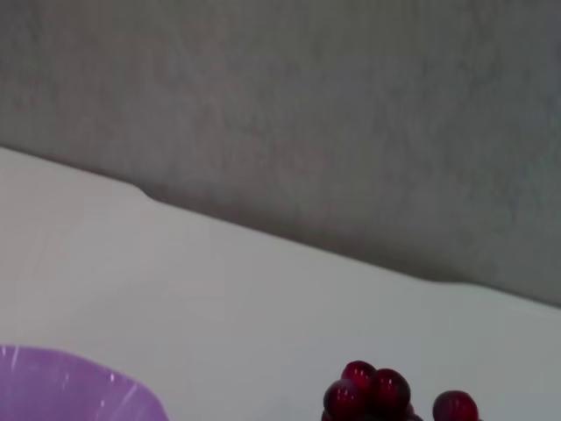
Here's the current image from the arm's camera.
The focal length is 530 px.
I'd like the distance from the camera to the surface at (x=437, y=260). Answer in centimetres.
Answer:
53.9 centimetres
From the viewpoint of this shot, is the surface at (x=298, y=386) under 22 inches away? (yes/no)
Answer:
Yes
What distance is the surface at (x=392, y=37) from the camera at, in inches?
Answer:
18.7 inches
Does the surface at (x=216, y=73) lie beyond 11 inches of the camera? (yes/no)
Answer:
Yes
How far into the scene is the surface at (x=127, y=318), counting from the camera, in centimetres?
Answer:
40.8 centimetres
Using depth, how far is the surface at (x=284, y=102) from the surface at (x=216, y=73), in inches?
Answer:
3.2 inches
